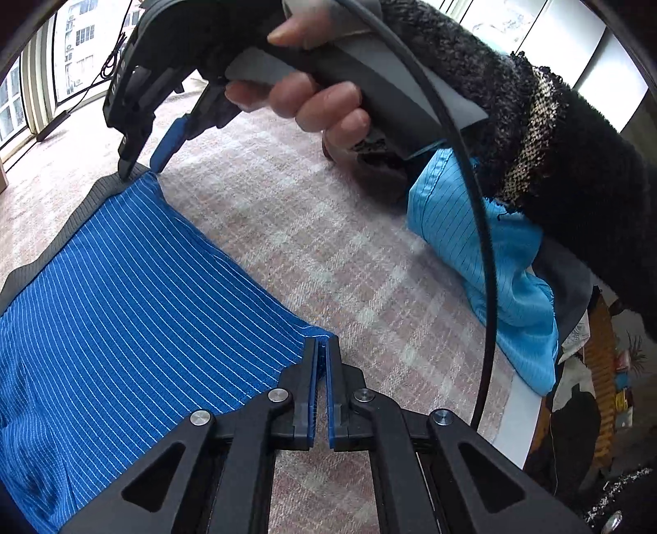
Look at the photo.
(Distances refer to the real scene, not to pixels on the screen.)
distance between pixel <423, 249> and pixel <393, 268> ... 0.049 m
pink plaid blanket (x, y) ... <329, 255>
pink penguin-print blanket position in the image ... Pink penguin-print blanket not found
